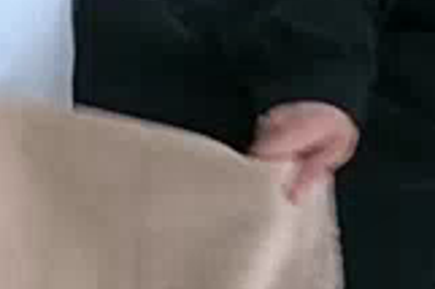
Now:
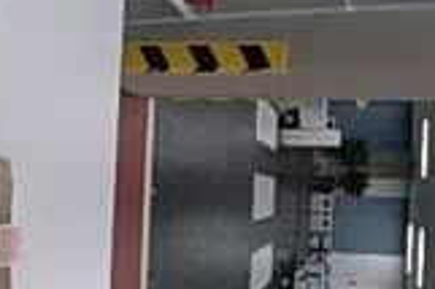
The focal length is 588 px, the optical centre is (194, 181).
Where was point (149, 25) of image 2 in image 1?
hidden
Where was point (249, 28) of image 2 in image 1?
hidden
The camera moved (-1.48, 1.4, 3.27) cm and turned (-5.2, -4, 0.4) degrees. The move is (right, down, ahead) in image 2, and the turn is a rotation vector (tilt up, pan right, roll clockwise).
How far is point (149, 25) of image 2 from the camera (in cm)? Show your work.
Same point in image 1: hidden, so can't triangulate
Depth by eye ≈ 214.1 cm
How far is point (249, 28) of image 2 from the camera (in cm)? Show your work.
Same point in image 1: hidden, so can't triangulate
Depth by eye ≈ 207.6 cm
